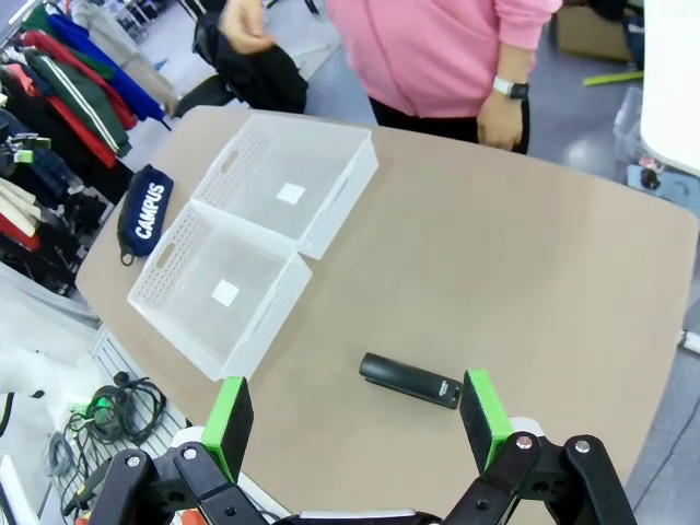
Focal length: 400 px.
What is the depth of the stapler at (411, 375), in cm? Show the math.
Real size ≈ 3.2 cm
Opposite edges: (406, 393), (415, 366)
Size in the image = √((415 - 406)² + (393 - 366)²) = 28 px
Distance = focal length · real size / size in the image = 400 · 3.2 / 28 = 45.7 cm
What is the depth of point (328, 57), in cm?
251.1
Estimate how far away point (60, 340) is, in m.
1.67
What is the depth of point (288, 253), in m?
0.58
